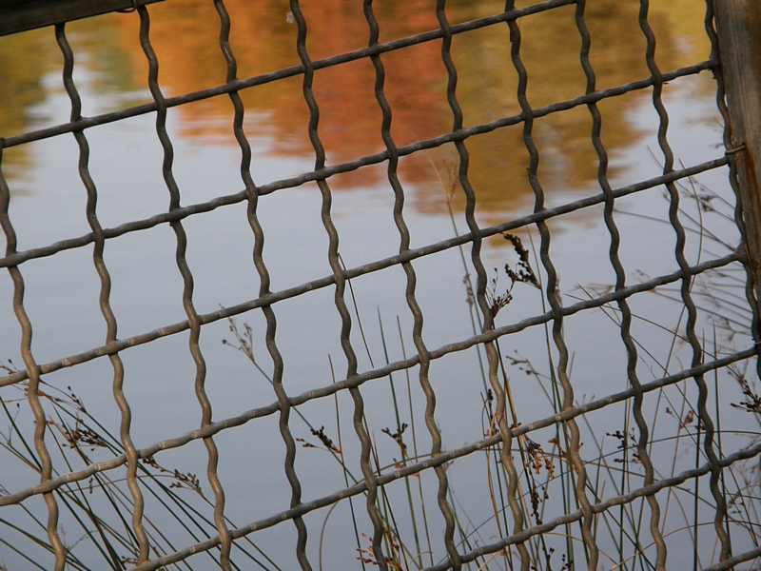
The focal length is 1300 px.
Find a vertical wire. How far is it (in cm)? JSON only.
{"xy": [105, 298], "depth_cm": 62.7}
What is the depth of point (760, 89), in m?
0.716
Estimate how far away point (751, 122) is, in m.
0.721
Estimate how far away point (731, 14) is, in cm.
71.5
